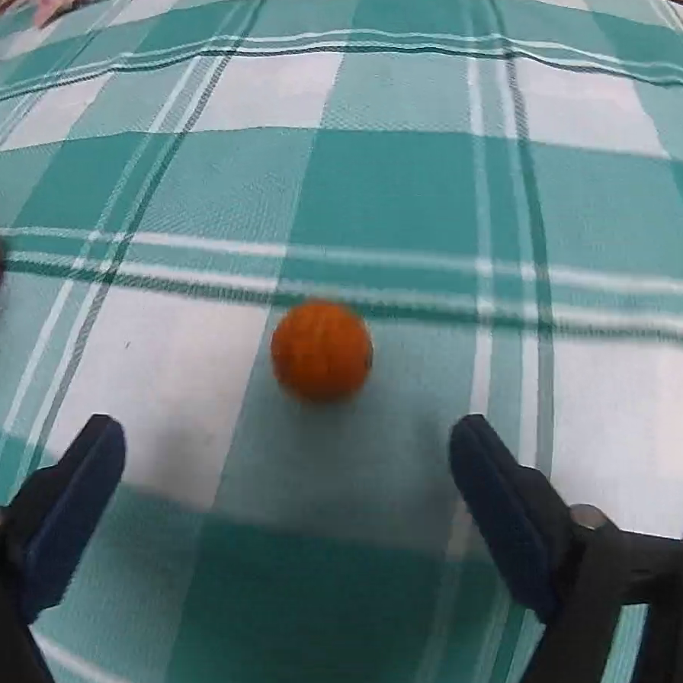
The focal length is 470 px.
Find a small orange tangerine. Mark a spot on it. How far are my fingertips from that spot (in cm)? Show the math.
Where the fingertips would meet: pixel (287, 423), depth: about 12.9 cm
Small orange tangerine: pixel (322, 341), depth: about 13.7 cm
Forward = object depth - fingertip depth = 13.7 - 12.9 = 0.8 cm
Right of the fingertips: about 1.0 cm
Down from the fingertips: about -2.2 cm
Total distance = sqrt(forward^2 + right^2 + down^2) = sqrt(0.8^2 + 1.0^2 + (-2.2)^2) = 2.5 cm
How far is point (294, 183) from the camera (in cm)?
20.5
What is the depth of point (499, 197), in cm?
17.8
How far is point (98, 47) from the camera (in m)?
0.35
